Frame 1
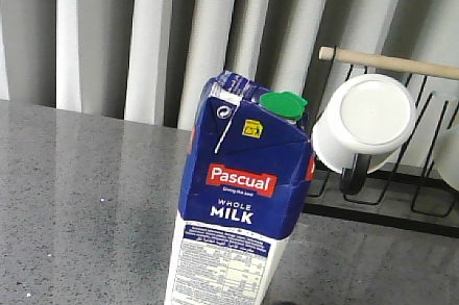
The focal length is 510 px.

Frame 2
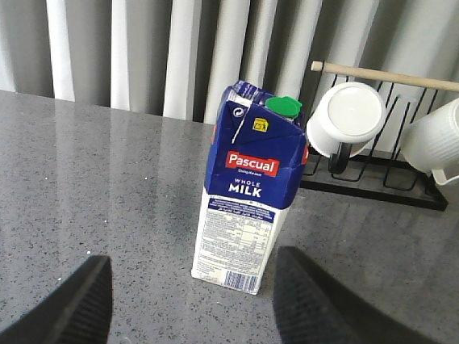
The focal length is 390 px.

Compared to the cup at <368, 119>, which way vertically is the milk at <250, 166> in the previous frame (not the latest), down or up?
Down
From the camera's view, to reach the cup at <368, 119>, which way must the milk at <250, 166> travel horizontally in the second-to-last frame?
Right
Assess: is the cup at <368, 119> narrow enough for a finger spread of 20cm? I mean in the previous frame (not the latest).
Yes
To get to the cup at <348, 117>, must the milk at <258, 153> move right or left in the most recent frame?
Right
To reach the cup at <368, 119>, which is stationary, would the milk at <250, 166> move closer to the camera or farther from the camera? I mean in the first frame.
Farther
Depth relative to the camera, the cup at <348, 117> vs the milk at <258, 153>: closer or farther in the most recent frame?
Farther
